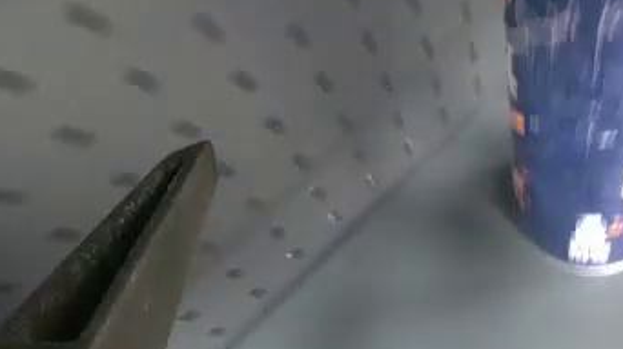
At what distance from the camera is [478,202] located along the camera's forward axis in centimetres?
28.8

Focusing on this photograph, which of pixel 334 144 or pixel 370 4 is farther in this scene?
pixel 334 144

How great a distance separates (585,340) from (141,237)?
0.205m

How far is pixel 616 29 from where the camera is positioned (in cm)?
14.0

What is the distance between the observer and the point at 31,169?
19.2cm

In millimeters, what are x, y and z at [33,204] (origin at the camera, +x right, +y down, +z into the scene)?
(-85, 10, 199)

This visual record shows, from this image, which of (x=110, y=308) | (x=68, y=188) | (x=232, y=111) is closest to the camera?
(x=110, y=308)

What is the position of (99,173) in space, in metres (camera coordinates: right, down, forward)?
(-0.068, 0.000, 0.207)

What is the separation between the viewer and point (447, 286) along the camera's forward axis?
0.889ft

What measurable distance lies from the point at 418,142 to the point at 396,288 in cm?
7.5

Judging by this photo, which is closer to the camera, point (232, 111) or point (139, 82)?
point (139, 82)

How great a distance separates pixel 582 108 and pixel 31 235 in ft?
0.576

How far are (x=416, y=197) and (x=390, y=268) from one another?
0.041 metres

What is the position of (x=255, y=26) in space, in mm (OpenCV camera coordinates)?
(-18, -50, 211)

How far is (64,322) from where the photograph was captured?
0.287 feet

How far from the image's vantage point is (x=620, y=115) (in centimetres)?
16.3

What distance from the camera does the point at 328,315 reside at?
0.284 metres

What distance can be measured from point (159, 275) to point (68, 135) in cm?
10.5

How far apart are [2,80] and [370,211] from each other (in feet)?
0.590

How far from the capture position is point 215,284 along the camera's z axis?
269mm

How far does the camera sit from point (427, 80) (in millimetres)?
282

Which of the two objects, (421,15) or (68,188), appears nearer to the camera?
(68,188)

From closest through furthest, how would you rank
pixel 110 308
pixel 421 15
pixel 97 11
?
1. pixel 110 308
2. pixel 97 11
3. pixel 421 15
